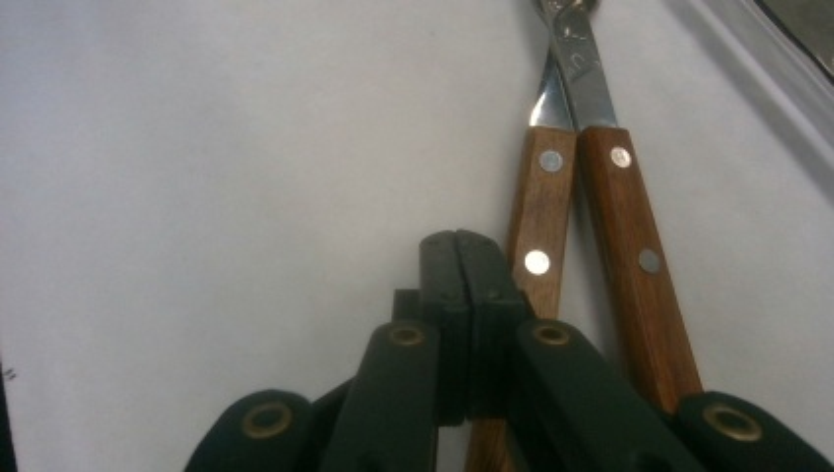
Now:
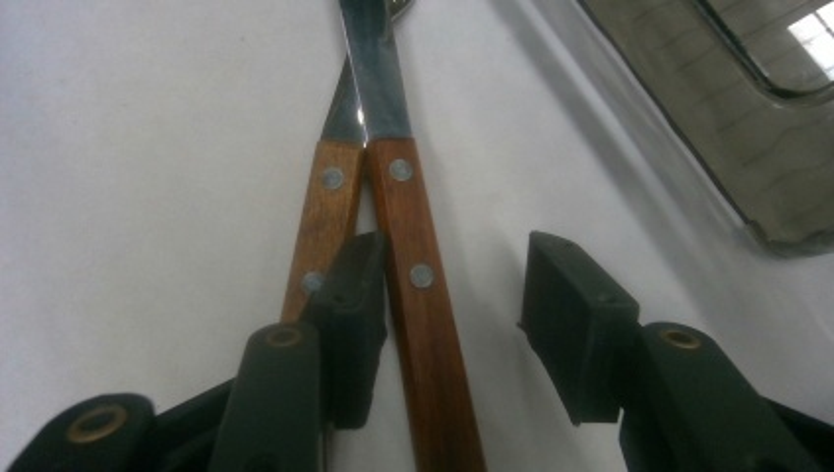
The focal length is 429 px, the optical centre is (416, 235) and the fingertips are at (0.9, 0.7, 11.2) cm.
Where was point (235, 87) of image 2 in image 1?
[428, 77]
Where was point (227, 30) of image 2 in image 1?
[416, 25]
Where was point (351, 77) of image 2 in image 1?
[556, 68]
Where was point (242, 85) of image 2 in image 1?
[435, 76]
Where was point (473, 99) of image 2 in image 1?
[665, 99]
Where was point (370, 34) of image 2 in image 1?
[573, 31]
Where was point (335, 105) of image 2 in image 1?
[542, 94]
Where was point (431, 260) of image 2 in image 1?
[655, 246]
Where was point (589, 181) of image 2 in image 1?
[790, 183]
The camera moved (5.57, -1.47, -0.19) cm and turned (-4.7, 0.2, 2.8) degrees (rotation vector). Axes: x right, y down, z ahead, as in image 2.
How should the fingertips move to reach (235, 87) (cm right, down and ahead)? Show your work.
Same point in image 1: (428, 77)
Lens distortion: small
Corrected for the turn = (428, 77) rotated by (4.7, -0.2, -2.8) degrees = (418, 35)
Disparity in x = 418 − 235 = 183 px
Pixels from centre = 418 − 416 = 2 px
Depth = (focal length × move right − pixels from centre × move ahead) ÷ disparity = (429 × 5.57 − 2 × (-0.19)) ÷ 183 = (2389.53 − (-0.38)) ÷ 183 = 2389.91 ÷ 183 = 13.1 cm
Right of the camera = (x − centre x) × depth ÷ focal length = (235 − 416) × 13.1 ÷ 429 = -5.5 cm
Down from the camera = (y − centre y) × depth ÷ focal length = (87 − 235) × 13.1 ÷ 429 = -4.5 cm
Offset = (right, down, depth) − fingertips = (-5.5, -4.5, 13.1) − (0.9, 0.7, 11.2) = (-6.4, -5.2, 1.9) cm
Would closing now pinch that exact spot? no
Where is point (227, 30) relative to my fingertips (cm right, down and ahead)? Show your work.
Same point in image 1: (416, 25)
Lens distortion: small
Corrected for the turn = (416, 25) rotated by (4.7, -0.2, -2.8) degrees = (403, -20)
Disparity in x = 403 − 227 = 176 px
Pixels from centre = 403 − 416 = -13 px
Depth = (focal length × move right − pixels from centre × move ahead) ÷ disparity = (429 × 5.57 − (-13) × (-0.19)) ÷ 176 = (2389.53 − 2.47) ÷ 176 = 2387.06 ÷ 176 = 13.6 cm
Right of the camera = (x − centre x) × depth ÷ focal length = (227 − 416) × 13.6 ÷ 429 = -6.0 cm
Down from the camera = (y − centre y) × depth ÷ focal length = (30 − 235) × 13.6 ÷ 429 = -6.5 cm
Offset = (right, down, depth) − fingertips = (-6.0, -6.5, 13.6) − (0.9, 0.7, 11.2) = (-6.9, -7.2, 2.4) cm
Would closing now pinch that exact spot? no
